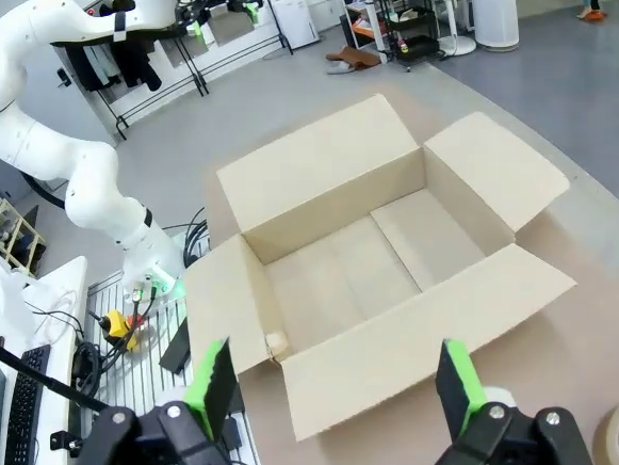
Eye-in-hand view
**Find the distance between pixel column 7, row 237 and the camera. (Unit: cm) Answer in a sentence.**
Pixel column 7, row 237 has a depth from the camera of 244.4 centimetres.

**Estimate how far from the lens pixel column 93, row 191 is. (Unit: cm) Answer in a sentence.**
Along the camera's viewing axis, pixel column 93, row 191 is 66.3 centimetres out.

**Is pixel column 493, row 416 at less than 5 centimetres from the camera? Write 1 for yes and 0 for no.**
0

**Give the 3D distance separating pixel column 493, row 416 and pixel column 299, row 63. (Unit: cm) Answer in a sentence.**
The 3D distance between pixel column 493, row 416 and pixel column 299, row 63 comes to 380.3 centimetres.

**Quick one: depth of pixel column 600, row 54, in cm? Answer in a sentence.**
The range from the camera to pixel column 600, row 54 is 227.0 centimetres.

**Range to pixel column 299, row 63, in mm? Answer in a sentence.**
Looking through the camera, pixel column 299, row 63 is about 3481 millimetres away.

